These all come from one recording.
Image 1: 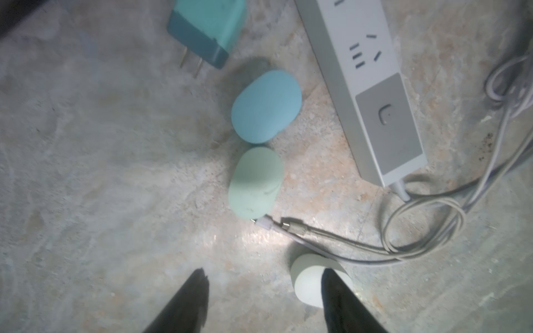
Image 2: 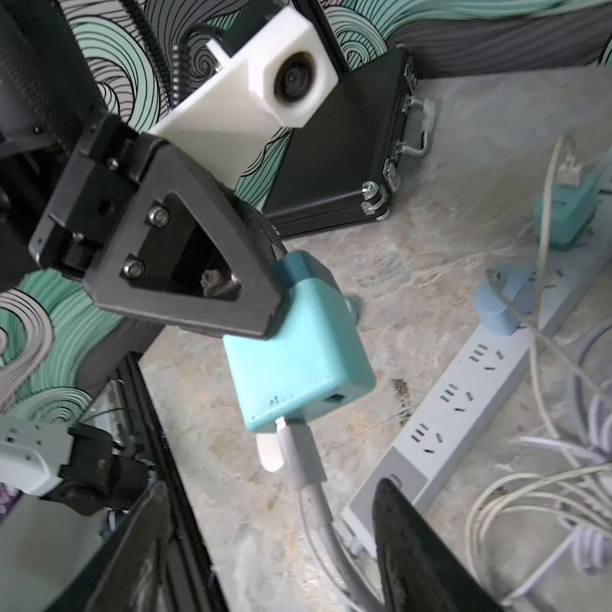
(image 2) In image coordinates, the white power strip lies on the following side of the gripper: right.
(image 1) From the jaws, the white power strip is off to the right as seen in the photo.
